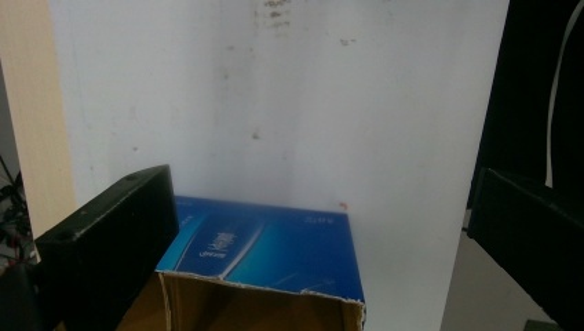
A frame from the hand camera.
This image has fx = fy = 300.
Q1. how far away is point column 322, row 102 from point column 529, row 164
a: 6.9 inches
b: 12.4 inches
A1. b

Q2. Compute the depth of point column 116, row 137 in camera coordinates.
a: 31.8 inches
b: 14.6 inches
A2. b

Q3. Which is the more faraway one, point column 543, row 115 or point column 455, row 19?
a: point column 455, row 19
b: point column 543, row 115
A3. b

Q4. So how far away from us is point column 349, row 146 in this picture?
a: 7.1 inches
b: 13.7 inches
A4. b

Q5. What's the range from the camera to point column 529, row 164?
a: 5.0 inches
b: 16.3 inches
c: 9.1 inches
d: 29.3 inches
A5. b

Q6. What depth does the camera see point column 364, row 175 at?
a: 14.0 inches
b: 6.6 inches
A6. a

